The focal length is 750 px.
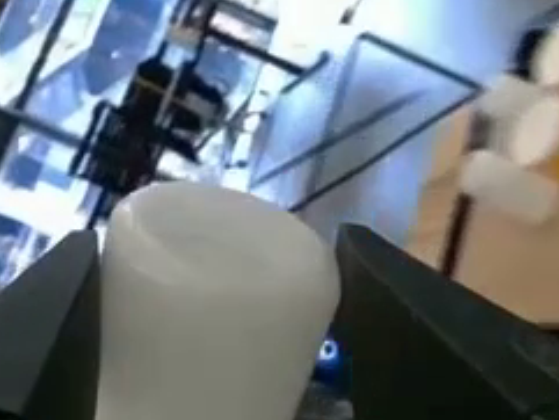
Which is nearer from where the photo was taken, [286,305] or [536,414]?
[536,414]

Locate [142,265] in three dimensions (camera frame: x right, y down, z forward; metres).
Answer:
(-0.017, 0.007, 0.092)

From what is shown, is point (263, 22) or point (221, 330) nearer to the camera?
point (221, 330)

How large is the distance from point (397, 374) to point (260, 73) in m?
4.765

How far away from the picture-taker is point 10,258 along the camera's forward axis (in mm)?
4460

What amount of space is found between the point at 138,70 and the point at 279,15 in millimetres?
956

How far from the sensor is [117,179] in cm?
453.3

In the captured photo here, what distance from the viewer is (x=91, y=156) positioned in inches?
176.58

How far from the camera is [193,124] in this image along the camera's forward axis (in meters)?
4.653

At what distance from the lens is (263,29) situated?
4706 mm

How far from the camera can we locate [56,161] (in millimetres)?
4534

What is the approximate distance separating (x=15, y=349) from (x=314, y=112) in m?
4.252

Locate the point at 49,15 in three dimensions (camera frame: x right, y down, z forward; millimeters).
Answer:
(-1441, -1222, 4529)

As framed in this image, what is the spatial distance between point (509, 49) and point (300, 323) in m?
2.727

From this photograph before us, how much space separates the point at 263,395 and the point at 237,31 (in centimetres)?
476.6

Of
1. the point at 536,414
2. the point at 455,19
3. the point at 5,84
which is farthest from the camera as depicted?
the point at 5,84

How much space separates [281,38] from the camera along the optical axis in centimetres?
475.1

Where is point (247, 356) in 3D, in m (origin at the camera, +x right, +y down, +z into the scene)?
(-0.004, 0.018, 0.098)

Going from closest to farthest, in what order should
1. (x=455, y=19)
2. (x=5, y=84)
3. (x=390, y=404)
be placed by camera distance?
(x=390, y=404), (x=455, y=19), (x=5, y=84)

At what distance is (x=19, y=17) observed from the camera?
4.488 m

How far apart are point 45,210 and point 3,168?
36.4 cm

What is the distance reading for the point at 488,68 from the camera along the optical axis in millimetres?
2759
